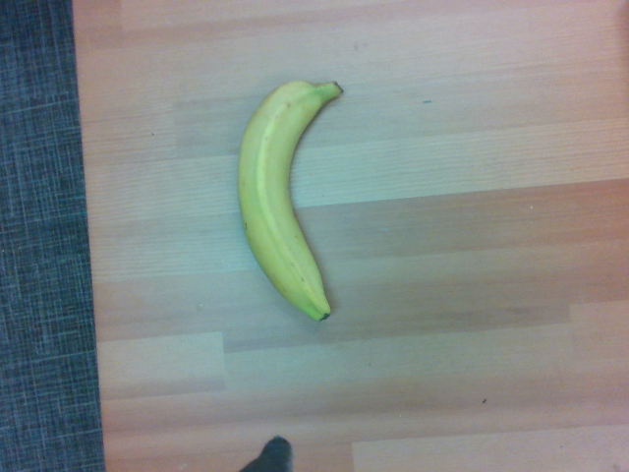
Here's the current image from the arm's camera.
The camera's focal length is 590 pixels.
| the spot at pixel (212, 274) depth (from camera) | 42.3 cm |
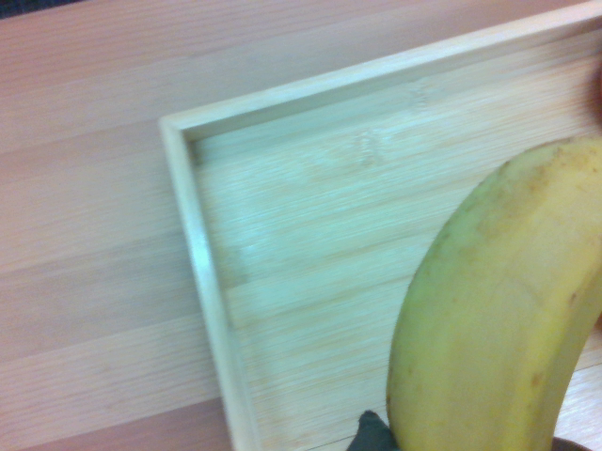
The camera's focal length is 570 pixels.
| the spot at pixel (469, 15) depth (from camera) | 31.3 cm |
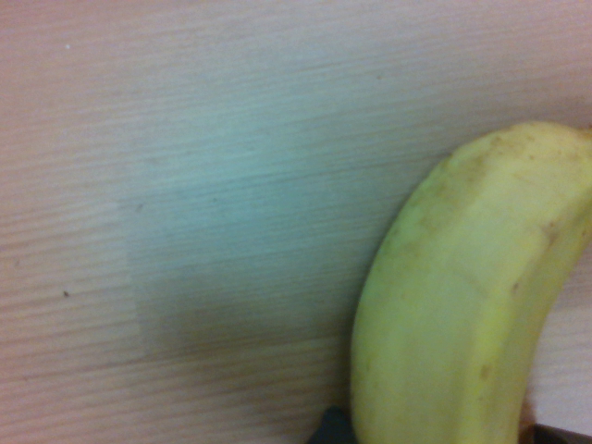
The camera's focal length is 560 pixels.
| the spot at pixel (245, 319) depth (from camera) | 12.0 cm |
